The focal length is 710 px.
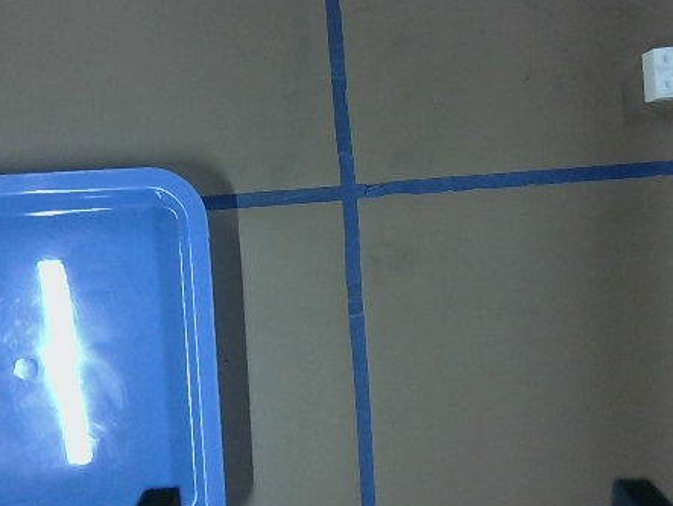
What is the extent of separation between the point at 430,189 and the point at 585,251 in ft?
0.370

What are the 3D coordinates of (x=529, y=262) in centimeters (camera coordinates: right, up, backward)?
(13.0, -0.6, -47.7)

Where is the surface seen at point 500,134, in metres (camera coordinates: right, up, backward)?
(0.109, 0.079, -0.470)

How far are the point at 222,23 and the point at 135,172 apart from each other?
115 mm

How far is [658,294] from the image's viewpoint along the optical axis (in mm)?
477

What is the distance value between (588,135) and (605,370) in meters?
0.159

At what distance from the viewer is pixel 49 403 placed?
0.491 m

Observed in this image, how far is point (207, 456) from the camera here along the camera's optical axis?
464 mm

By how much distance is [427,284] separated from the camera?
480 mm

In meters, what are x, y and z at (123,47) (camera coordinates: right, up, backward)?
(-0.142, 0.137, -0.470)

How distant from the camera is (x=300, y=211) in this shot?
47.7 centimetres

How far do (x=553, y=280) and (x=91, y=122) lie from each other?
0.329 metres

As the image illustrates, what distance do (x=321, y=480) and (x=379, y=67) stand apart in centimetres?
28.5

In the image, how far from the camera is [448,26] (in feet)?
1.523

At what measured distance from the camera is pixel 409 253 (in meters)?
0.478

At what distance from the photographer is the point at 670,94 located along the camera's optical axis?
17.56 inches

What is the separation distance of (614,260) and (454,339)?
12.0 centimetres

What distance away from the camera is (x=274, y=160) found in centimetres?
47.5
